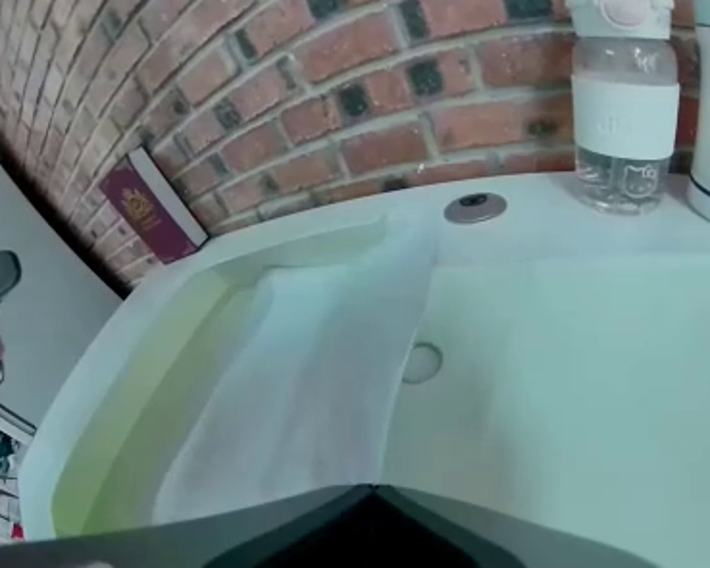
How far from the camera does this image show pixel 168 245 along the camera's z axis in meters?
0.55

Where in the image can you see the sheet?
(304, 376)

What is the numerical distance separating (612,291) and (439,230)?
0.486 feet

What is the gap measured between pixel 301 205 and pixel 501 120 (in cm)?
29.2

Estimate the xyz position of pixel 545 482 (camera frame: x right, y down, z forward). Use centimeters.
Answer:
(7.8, 7.8, 8.6)

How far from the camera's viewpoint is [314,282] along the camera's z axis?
0.946 feet

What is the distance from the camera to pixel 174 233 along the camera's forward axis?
0.52 m

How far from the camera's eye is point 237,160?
0.43 metres

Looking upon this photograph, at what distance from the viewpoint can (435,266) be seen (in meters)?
0.22

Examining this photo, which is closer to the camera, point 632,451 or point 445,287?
point 632,451

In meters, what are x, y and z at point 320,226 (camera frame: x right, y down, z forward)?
(-0.044, -0.074, 0.377)

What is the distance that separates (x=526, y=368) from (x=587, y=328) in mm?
45

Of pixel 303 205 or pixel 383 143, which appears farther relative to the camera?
pixel 303 205

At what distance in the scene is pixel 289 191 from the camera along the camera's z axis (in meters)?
0.43

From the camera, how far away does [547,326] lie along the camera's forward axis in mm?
141

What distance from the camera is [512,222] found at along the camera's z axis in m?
0.22

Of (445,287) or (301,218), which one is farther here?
(301,218)

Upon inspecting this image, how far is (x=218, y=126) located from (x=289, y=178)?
0.13 m
